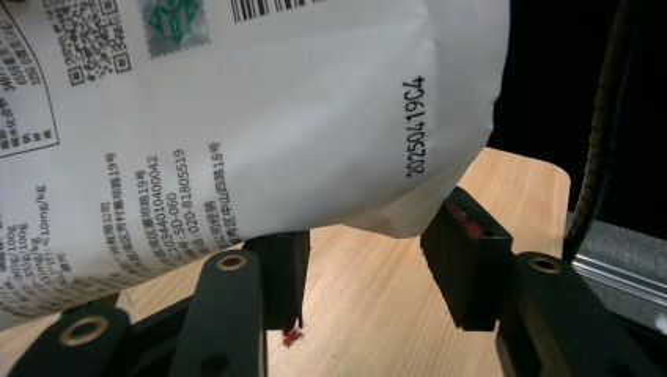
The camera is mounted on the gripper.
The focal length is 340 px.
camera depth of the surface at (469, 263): 3in
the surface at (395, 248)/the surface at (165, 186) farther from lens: The surface at (395, 248)
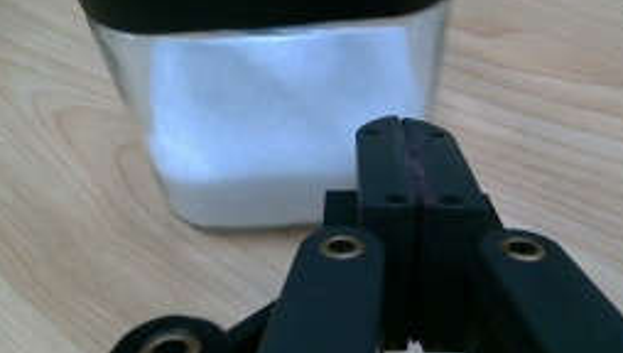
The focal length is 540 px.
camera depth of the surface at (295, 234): 6in
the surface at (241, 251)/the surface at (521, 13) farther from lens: The surface at (521, 13)
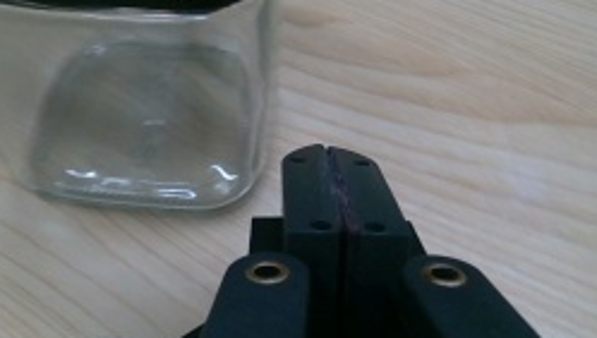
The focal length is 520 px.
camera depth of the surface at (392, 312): 3in
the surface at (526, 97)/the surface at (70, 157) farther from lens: The surface at (526, 97)
